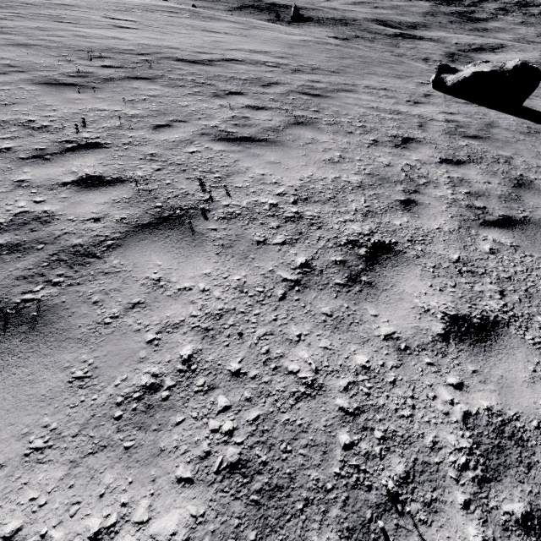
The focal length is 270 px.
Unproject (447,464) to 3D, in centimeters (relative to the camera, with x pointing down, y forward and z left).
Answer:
(111, 155, -102)

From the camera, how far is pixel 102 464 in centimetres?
138

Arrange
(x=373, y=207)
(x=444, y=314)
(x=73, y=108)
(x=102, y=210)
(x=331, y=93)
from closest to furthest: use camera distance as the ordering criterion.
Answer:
(x=444, y=314) → (x=102, y=210) → (x=373, y=207) → (x=73, y=108) → (x=331, y=93)

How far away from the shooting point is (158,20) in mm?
15141

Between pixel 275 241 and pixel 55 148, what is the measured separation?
131 inches

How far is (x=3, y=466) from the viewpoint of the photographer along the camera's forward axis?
1.33 metres

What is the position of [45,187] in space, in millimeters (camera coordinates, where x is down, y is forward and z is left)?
(-920, 2990, 2490)

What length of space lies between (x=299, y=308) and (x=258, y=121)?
15.0 feet

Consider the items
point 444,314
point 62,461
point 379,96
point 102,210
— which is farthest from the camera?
point 379,96

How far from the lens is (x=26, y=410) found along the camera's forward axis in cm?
151

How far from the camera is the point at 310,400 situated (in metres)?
1.71

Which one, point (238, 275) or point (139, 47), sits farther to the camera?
point (139, 47)

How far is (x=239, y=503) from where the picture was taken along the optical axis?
1328mm

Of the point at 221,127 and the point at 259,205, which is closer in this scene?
the point at 259,205

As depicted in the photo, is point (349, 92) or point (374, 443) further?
point (349, 92)

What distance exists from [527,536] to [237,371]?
1.72 meters

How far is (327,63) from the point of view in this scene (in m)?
11.5

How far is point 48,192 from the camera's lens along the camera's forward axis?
9.62 feet

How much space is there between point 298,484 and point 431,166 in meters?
5.23

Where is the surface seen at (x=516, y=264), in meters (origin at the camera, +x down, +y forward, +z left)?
(-0.07, 3.02, -2.75)

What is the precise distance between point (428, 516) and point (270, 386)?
1015 mm

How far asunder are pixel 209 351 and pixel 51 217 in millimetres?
2190

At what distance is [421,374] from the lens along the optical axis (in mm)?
1926
